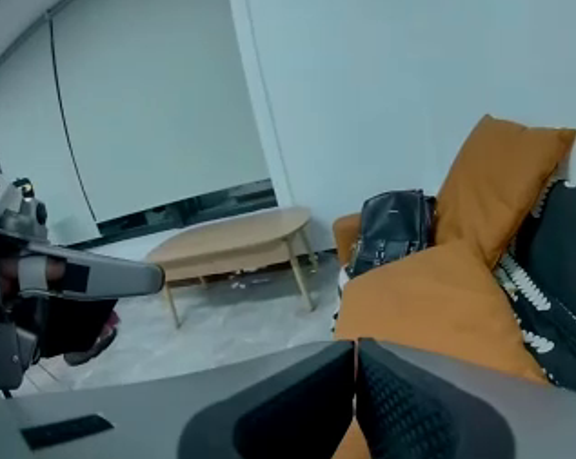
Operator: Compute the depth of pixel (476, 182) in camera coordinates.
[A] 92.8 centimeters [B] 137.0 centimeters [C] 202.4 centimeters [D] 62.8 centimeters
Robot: [D] 62.8 centimeters
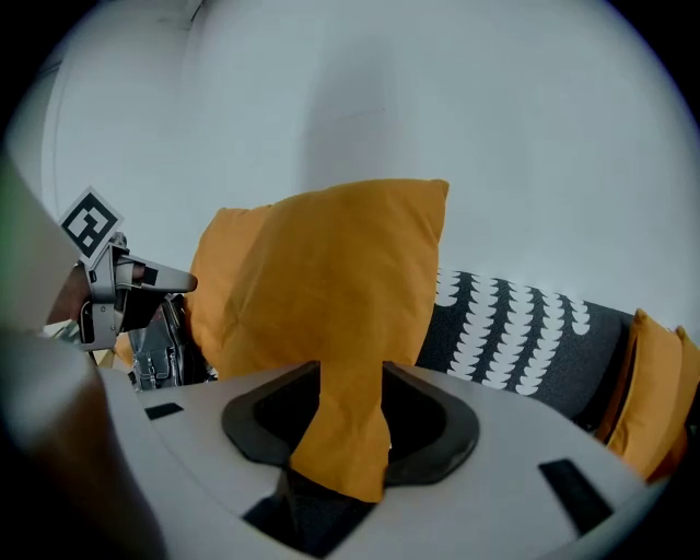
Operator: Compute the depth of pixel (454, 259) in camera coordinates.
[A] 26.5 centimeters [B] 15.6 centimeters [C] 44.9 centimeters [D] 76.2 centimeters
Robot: [A] 26.5 centimeters
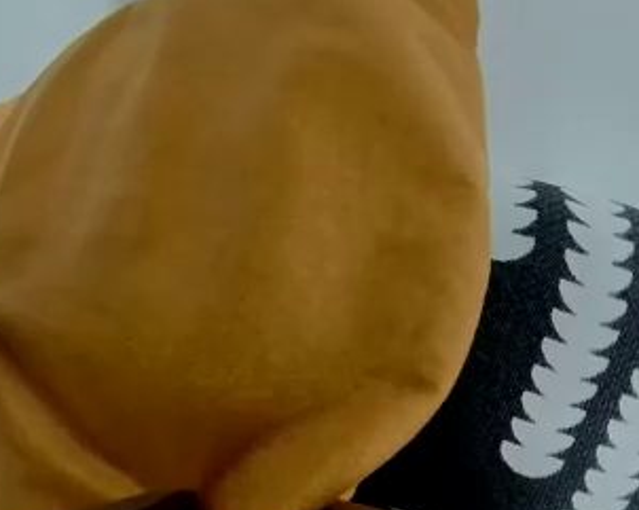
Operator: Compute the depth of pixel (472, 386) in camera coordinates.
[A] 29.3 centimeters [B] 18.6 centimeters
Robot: [B] 18.6 centimeters
